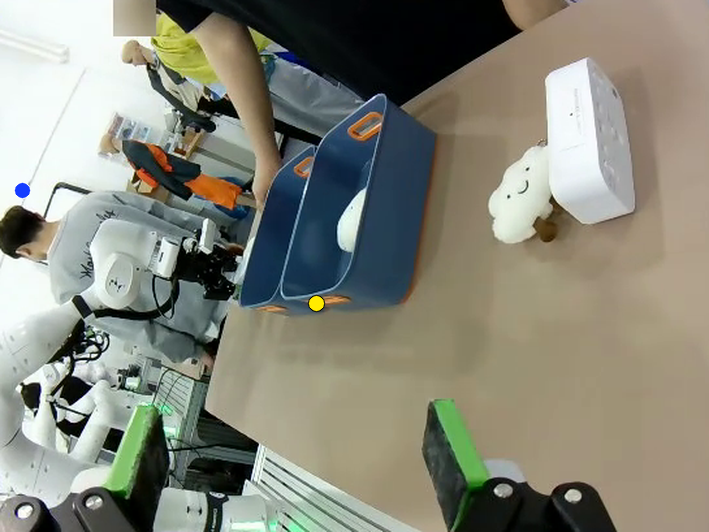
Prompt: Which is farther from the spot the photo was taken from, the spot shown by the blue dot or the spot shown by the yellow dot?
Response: Out of the spot shown by the blue dot and the spot shown by the yellow dot, the one further from the camera is the spot shown by the blue dot.

